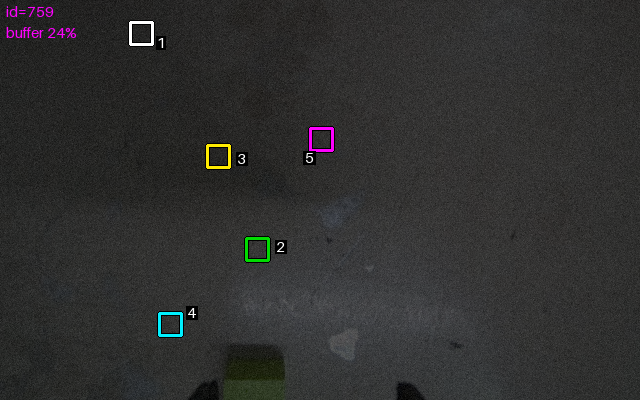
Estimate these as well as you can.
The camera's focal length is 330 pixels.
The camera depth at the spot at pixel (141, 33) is 14.1 centimetres.
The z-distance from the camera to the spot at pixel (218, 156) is 15.6 centimetres.
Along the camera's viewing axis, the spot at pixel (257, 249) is 16.7 centimetres out.
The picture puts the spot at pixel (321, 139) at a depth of 16.1 centimetres.
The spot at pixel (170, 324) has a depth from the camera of 16.9 centimetres.
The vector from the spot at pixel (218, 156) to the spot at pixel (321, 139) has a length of 5.0 centimetres.
